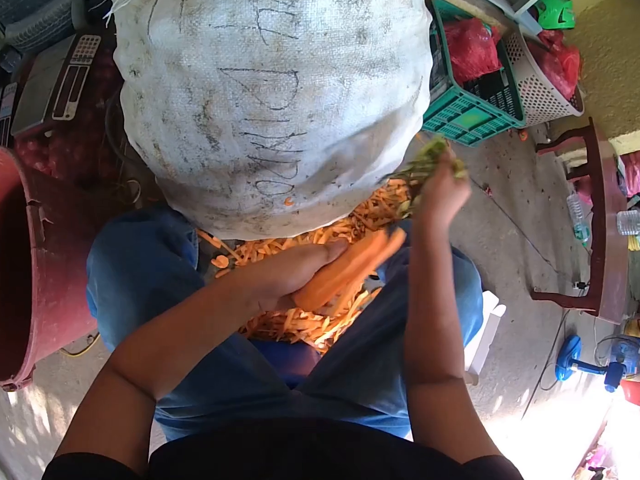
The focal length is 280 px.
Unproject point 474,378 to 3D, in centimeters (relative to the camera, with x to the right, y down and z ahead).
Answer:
(64.1, 54.6, 92.0)

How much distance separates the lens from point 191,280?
36.9 centimetres

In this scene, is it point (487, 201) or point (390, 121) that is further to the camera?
point (487, 201)

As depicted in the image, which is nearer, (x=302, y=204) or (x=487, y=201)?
(x=302, y=204)

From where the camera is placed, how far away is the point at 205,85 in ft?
0.781

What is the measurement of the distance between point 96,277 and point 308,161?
317 mm

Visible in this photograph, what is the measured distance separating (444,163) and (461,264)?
181mm

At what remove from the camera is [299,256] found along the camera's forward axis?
256 millimetres

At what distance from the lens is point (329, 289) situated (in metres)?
0.271

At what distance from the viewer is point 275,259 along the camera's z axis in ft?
0.846

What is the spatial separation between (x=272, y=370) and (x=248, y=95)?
1.264 feet

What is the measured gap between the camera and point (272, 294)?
263 millimetres

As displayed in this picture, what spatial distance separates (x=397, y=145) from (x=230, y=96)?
28.0 centimetres

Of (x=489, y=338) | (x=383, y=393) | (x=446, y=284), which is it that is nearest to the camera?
(x=446, y=284)

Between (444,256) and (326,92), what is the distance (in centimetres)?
23.1

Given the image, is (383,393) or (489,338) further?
(489,338)

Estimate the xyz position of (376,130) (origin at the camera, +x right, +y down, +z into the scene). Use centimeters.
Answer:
(7.9, -15.2, 36.7)

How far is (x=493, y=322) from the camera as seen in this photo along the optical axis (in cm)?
97.2

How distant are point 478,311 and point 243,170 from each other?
0.405 meters

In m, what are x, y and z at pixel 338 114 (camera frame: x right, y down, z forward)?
(0.023, -0.147, 0.306)

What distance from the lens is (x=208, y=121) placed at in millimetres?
269

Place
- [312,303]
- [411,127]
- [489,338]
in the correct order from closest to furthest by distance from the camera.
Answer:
[312,303] < [411,127] < [489,338]

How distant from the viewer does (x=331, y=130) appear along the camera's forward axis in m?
0.325
